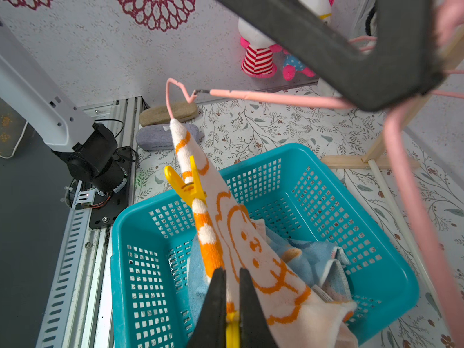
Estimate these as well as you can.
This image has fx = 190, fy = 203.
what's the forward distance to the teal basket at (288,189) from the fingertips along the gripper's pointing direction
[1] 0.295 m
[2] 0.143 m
1
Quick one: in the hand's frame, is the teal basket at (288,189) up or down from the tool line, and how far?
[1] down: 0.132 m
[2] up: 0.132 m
1
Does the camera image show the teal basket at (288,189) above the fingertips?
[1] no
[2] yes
2
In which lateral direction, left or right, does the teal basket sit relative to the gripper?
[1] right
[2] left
1
